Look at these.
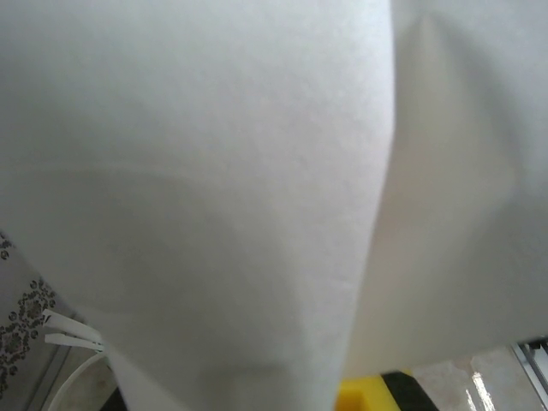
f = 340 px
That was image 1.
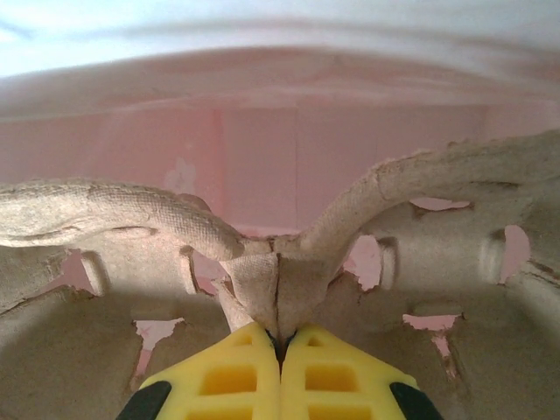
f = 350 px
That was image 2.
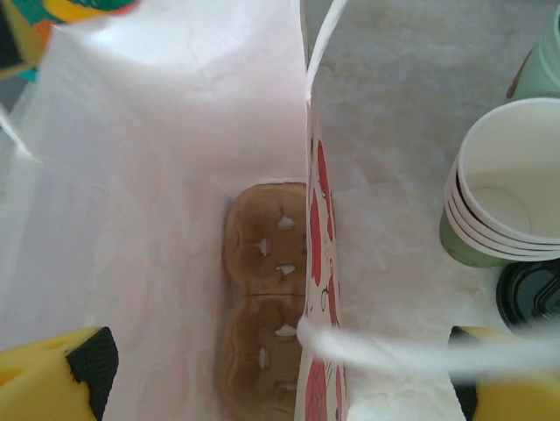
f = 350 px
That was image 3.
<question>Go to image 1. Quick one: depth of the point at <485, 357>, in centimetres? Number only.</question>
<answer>47.3</answer>
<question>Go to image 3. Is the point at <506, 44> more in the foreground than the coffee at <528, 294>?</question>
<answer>No</answer>
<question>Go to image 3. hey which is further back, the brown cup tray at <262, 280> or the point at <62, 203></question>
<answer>brown cup tray at <262, 280></answer>
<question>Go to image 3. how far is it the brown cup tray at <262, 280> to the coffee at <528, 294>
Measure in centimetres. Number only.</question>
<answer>23.3</answer>
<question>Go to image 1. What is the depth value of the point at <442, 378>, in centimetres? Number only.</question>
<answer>46.2</answer>
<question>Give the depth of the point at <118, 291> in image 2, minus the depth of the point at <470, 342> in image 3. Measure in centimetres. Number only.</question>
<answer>3.4</answer>
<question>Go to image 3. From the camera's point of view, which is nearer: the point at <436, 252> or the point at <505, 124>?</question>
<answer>point at <505, 124></answer>
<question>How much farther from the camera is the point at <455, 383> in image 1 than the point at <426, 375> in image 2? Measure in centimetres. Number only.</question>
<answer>35.0</answer>
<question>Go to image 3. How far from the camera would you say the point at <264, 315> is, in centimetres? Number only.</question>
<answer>33.3</answer>
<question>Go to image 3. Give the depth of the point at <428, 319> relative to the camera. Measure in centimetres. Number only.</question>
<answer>31.9</answer>
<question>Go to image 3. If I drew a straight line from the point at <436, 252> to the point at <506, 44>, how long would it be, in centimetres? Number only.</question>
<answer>25.5</answer>
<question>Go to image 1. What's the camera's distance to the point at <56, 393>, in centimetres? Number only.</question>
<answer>51.3</answer>
